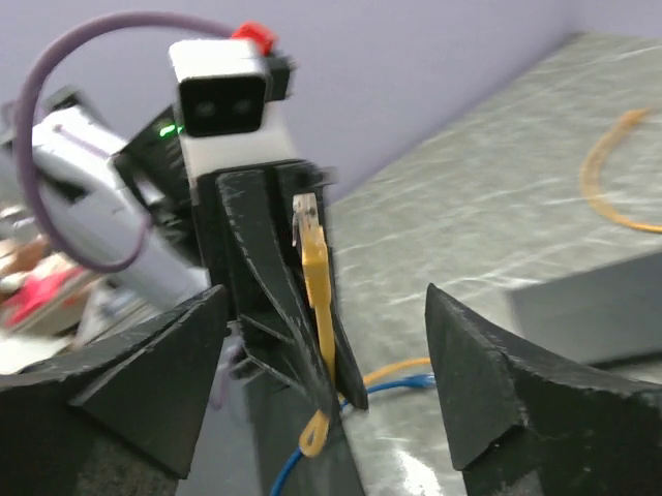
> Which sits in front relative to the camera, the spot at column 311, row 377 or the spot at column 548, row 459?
spot at column 548, row 459
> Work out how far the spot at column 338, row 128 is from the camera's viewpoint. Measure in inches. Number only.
30.9
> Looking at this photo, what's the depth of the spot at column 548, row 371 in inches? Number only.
2.9
